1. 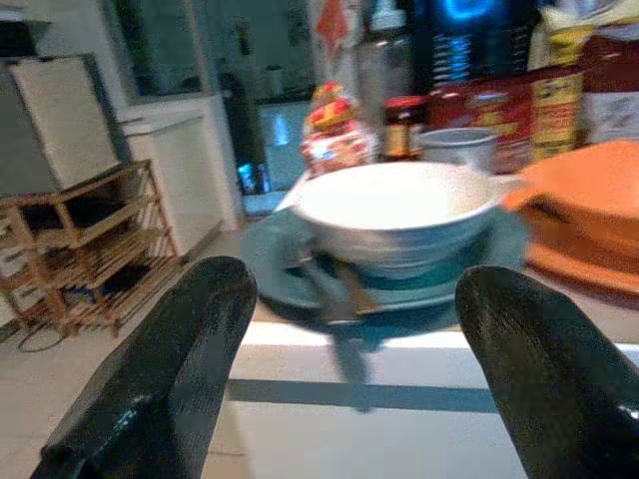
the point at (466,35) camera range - 0.670 m
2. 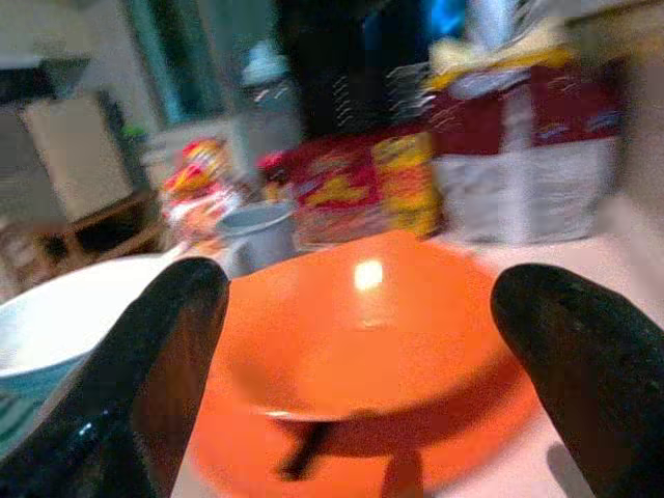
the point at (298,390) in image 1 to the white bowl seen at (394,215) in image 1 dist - 0.170 m
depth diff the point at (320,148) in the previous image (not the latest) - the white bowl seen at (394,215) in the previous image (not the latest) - 0.209 m
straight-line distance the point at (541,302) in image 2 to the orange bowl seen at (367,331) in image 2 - 0.235 m
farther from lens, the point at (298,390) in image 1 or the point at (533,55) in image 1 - the point at (533,55) in image 1
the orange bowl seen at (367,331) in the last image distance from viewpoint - 0.311 m
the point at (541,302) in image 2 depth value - 0.083 m
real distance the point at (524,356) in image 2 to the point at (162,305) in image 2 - 0.076 m
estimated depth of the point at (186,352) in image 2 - 0.075 m
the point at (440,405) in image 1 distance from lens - 0.288 m
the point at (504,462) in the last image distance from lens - 0.207 m
